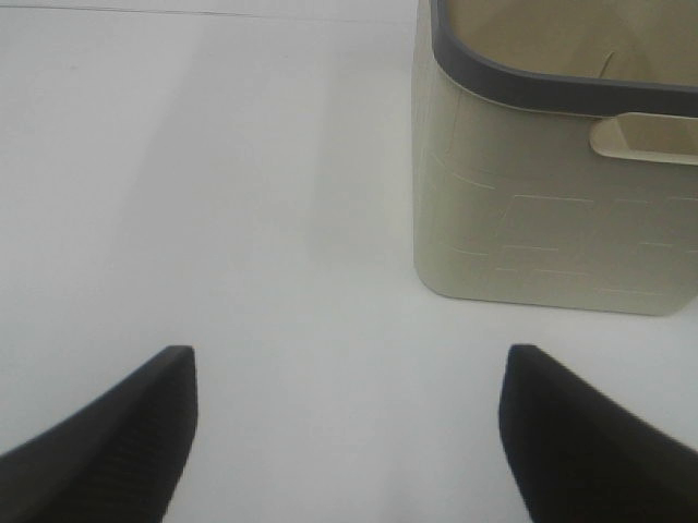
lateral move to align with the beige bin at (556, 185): right 12.1 centimeters
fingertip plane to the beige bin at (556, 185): 19.5 centimeters
